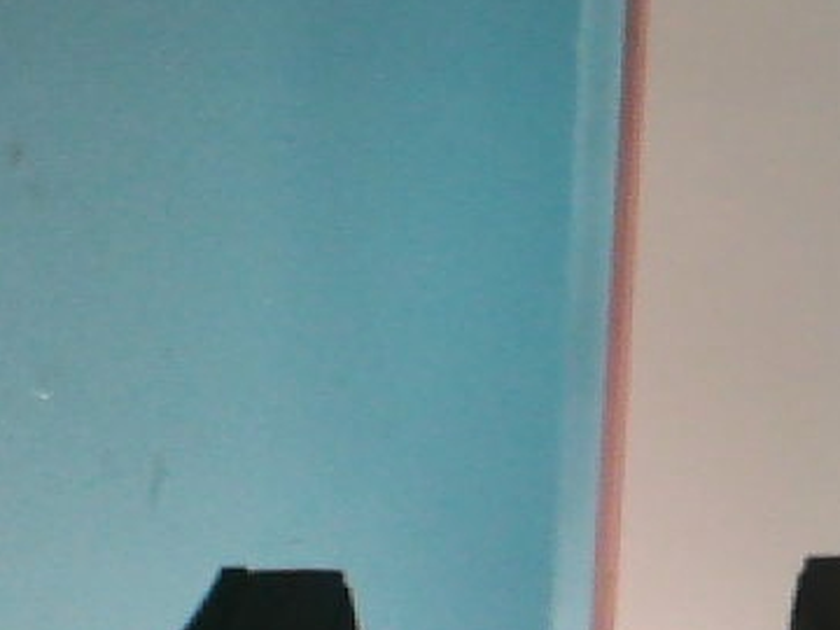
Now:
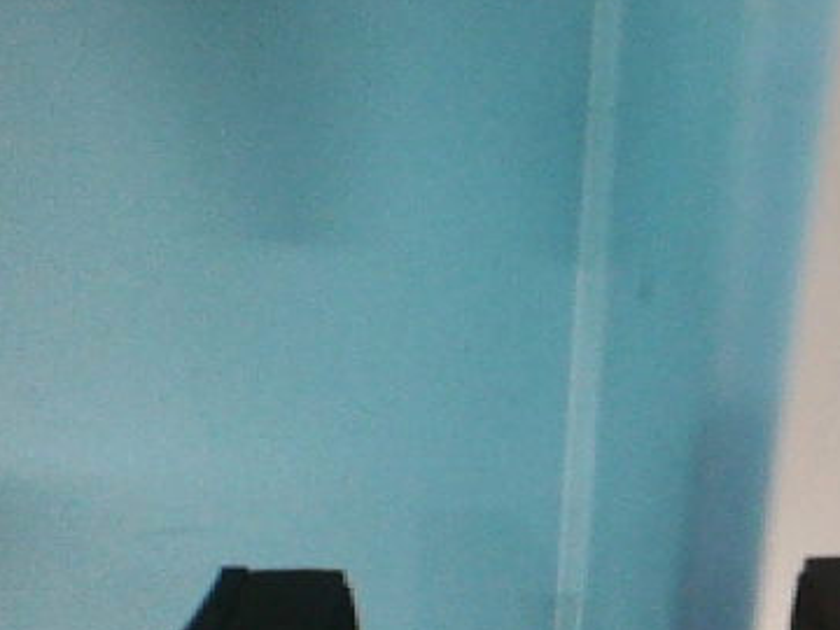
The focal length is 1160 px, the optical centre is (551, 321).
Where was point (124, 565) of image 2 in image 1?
hidden
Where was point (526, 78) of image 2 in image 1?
[557, 226]
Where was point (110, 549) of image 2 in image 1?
hidden
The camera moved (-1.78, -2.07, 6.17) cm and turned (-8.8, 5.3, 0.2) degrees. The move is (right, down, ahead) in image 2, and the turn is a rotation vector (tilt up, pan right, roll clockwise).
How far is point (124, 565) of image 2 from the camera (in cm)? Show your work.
Same point in image 1: hidden, so can't triangulate
Depth ~ 20.6 cm
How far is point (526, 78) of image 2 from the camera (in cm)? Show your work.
Same point in image 1: (557, 226)
Lens distortion: small
Corrected for the turn = (557, 226) rotated by (8.8, -5.3, -0.2) degrees = (447, 42)
Disparity in x = 447 - 526 = -79 px
Pixels from centre = 447 - 551 = -104 px
Depth = (focal length * move right - pixels from centre * move ahead) / disparity = (1160 * (-1.78) - (-104) * 6.17) / (-79) = (-2064.8 - (-641.68)) / (-79) = -1423.12 / (-79) = 18.0 cm
